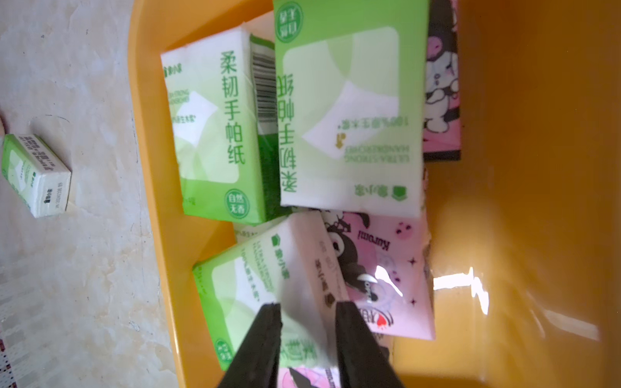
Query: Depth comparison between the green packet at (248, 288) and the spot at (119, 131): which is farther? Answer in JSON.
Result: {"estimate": "spot at (119, 131)"}
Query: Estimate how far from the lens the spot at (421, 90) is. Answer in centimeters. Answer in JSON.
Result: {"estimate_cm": 7.6}
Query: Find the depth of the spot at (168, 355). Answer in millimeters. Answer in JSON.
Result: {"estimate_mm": 258}
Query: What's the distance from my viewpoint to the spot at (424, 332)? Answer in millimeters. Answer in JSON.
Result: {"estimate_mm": 123}
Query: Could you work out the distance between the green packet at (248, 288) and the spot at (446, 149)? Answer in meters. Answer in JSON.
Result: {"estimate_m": 0.099}
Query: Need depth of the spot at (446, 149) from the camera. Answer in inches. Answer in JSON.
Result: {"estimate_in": 4.0}
